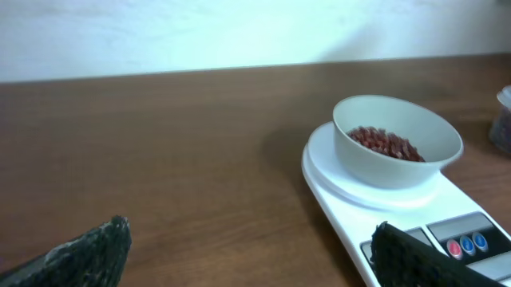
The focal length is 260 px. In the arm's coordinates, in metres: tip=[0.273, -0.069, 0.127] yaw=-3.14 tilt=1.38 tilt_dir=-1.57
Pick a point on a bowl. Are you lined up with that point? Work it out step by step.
Bowl: at (382, 112)
Going straight down, the gripper lands: below the image
Error right in the image ≈ 0.152 m
Error up in the image ≈ 0.216 m
Image right, in the arm's axes = (cos(yaw), sin(yaw)) = (cos(-3.14), sin(-3.14)) = (-1.000, -0.002)
Image up, in the arm's axes = (-sin(yaw), cos(yaw)) = (0.002, -1.000)
Move = error right × image right + error up × image up = 0.152 × (-1.000, -0.002) + 0.216 × (0.002, -1.000) = (-0.152, -0.216) m
Target = tip + move = (0.273, -0.069) + (-0.152, -0.216) = (0.121, -0.285) m
Length of the move = √((-0.152)² + (-0.216)²) = 0.264 m
Lined up (within 0.02 m)? 0.264 ≥ 0.02, so no
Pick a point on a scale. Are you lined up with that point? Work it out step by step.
Scale: at (429, 210)
Going straight down, the gripper lands: below the image
Error right in the image ≈ 0.172 m
Error up in the image ≈ 0.107 m
Image right, in the arm's axes = (cos(yaw), sin(yaw)) = (cos(-3.14), sin(-3.14)) = (-1.000, -0.002)
Image up, in the arm's axes = (-sin(yaw), cos(yaw)) = (0.002, -1.000)
Move = error right × image right + error up × image up = 0.172 × (-1.000, -0.002) + 0.107 × (0.002, -1.000) = (-0.172, -0.107) m
Target = tip + move = (0.273, -0.069) + (-0.172, -0.107) = (0.101, -0.176) m
Length of the move = √((-0.172)² + (-0.107)²) = 0.203 m
Lined up (within 0.02 m)? 0.203 ≥ 0.02, so no
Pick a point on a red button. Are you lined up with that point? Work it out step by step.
Red button: at (453, 245)
Going straight down, the gripper lands: below the image
Error right in the image ≈ 0.176 m
Error up in the image ≈ 0.072 m
Image right, in the arm's axes = (cos(yaw), sin(yaw)) = (cos(-3.14), sin(-3.14)) = (-1.000, -0.002)
Image up, in the arm's axes = (-sin(yaw), cos(yaw)) = (0.002, -1.000)
Move = error right × image right + error up × image up = 0.176 × (-1.000, -0.002) + 0.072 × (0.002, -1.000) = (-0.176, -0.072) m
Target = tip + move = (0.273, -0.069) + (-0.176, -0.072) = (0.097, -0.141) m
Length of the move = √((-0.176)² + (-0.072)²) = 0.190 m
Lined up (within 0.02 m)? 0.190 ≥ 0.02, so no
